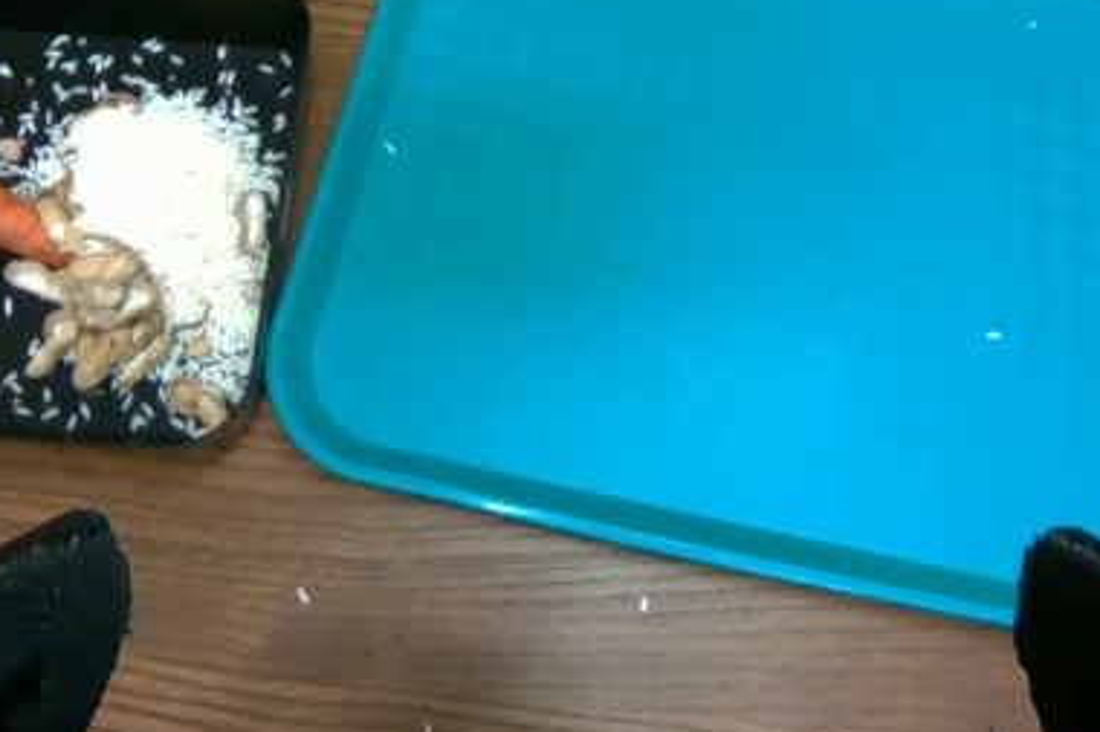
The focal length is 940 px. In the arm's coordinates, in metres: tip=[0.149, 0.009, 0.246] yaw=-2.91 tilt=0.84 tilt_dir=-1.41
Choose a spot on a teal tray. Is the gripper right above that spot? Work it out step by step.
Teal tray: at (809, 287)
Spot straight below the gripper: (511, 593)
Gap right in the picture ≈ 0.115 m
Gap up in the picture ≈ 0.117 m
Picture right, in the arm's axes = (cos(yaw), sin(yaw)) = (cos(-2.91), sin(-2.91)) = (-0.973, -0.230)
Picture up, in the arm's axes = (-sin(yaw), cos(yaw)) = (0.230, -0.973)
Move = gap right × picture right + gap up × picture up = 0.115 × (-0.973, -0.230) + 0.117 × (0.230, -0.973) = (-0.085, -0.140) m
Target = tip + move = (0.149, 0.009) + (-0.085, -0.140) = (0.064, -0.131) m
Length of the move = √((-0.085)² + (-0.140)²) = 0.164 m
Lined up (within 0.02 m)? 0.164 ≥ 0.02, so no
